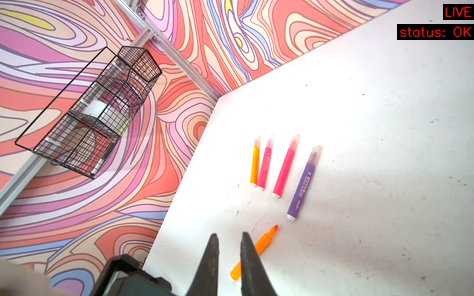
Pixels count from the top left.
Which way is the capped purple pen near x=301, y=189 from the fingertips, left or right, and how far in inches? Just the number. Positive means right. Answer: 5.0
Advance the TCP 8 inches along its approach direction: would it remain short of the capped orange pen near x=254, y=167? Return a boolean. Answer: true
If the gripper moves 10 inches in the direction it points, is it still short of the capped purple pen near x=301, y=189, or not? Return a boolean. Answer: false
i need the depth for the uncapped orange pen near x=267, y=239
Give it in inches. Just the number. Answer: 11.4
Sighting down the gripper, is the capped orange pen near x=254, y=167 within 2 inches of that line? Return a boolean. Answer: false
